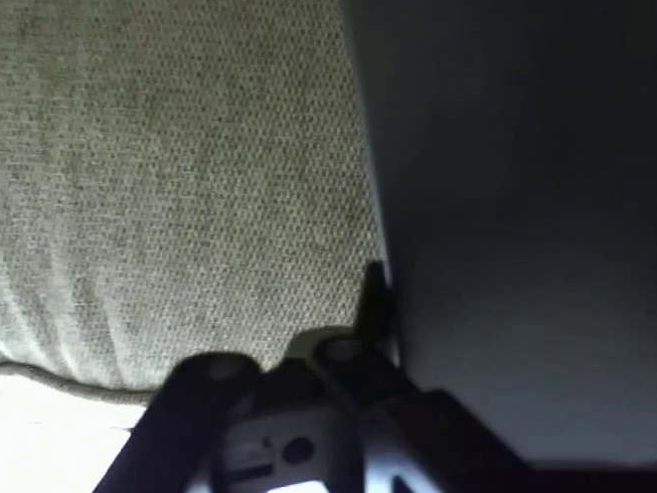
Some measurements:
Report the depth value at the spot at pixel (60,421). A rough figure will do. ~17 in
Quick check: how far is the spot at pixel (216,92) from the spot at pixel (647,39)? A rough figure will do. ~9 in
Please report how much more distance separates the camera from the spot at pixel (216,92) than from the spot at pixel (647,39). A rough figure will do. ~8 in
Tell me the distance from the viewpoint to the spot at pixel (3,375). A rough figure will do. ~16 in
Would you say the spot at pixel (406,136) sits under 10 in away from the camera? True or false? True
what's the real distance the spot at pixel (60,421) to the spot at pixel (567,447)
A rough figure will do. ~13 in
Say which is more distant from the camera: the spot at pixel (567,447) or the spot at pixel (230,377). The spot at pixel (567,447)
